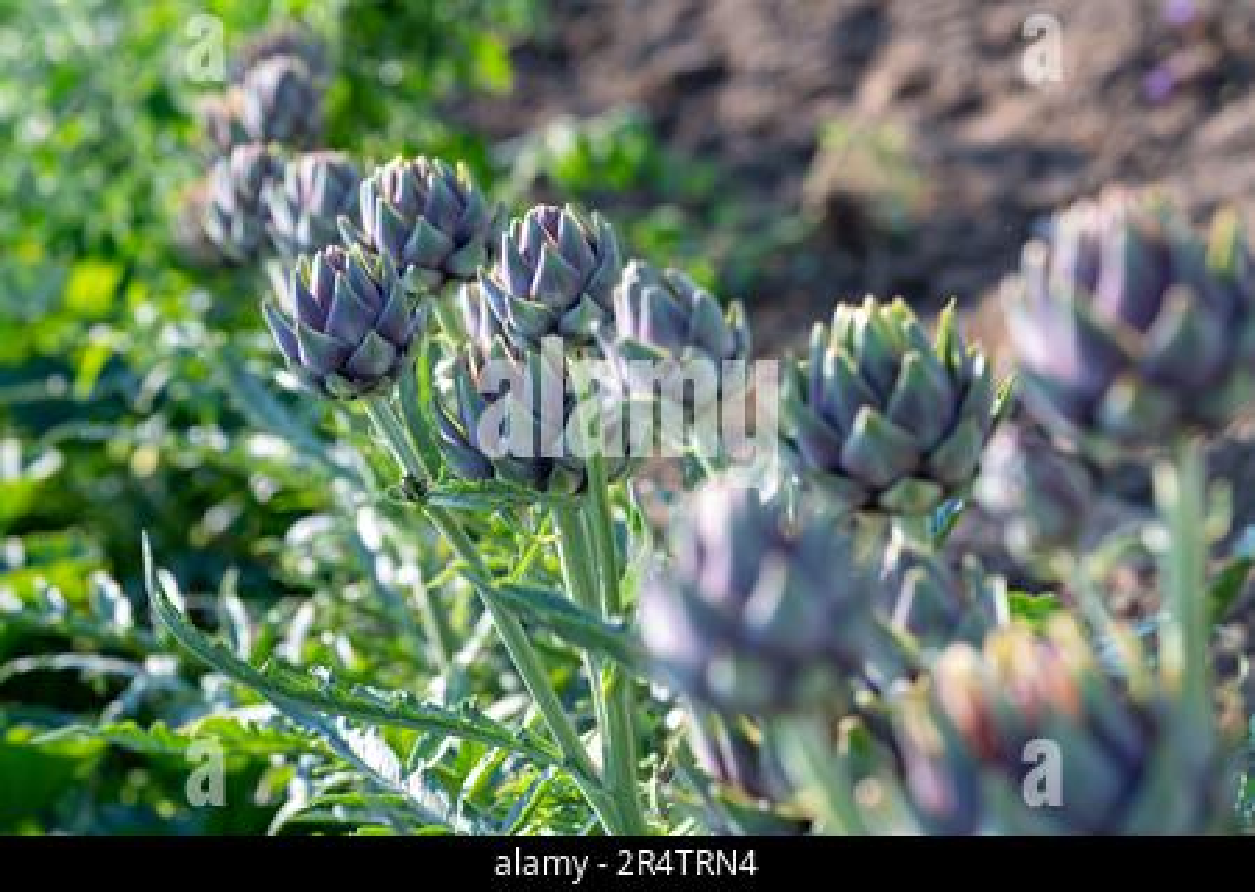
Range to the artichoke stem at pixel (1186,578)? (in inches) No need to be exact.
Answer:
roughly 36 in
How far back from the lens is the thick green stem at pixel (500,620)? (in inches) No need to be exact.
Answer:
roughly 53 in
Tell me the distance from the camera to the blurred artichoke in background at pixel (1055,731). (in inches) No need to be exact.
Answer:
roughly 36 in
